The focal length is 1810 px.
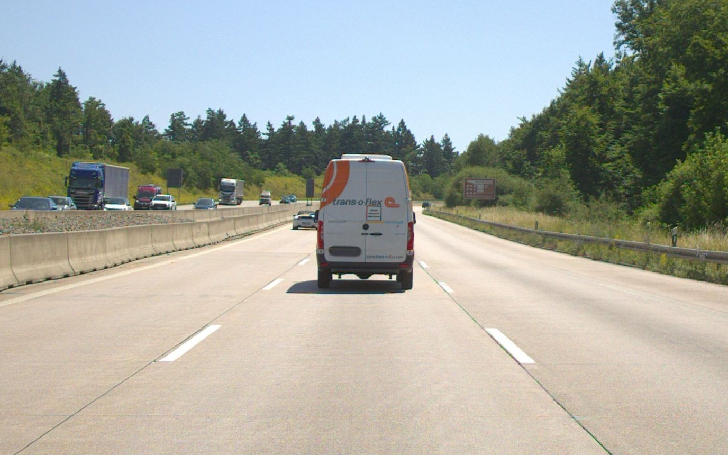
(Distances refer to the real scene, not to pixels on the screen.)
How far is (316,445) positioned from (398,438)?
0.64m

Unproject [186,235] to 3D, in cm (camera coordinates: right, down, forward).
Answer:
(-644, 28, 6609)

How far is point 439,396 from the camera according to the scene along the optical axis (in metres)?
15.2

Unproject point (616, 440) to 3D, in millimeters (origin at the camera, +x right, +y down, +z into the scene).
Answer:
(1722, 1445, 12322)

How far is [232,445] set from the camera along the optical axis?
39.2 ft

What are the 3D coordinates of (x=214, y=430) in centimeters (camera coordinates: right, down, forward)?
(-105, 141, 1273)

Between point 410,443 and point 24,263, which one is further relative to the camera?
point 24,263

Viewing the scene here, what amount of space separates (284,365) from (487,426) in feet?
17.2

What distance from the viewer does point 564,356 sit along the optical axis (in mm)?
19594

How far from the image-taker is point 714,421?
44.6 ft

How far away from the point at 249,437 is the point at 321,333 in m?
10.5

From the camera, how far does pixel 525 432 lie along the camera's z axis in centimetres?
1272

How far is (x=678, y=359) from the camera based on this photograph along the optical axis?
19.3m

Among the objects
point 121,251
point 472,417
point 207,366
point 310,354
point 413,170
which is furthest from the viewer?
point 121,251

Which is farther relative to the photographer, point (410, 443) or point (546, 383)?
point (546, 383)

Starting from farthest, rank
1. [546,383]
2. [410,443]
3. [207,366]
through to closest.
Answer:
1. [207,366]
2. [546,383]
3. [410,443]

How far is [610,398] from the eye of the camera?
15.2 m

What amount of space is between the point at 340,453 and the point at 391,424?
1.63 m

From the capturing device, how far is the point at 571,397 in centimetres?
1525

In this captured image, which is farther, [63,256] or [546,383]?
[63,256]

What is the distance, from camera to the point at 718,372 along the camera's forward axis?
17.7 metres

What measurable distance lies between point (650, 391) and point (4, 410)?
5.53 metres

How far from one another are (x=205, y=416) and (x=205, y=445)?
68.8 inches
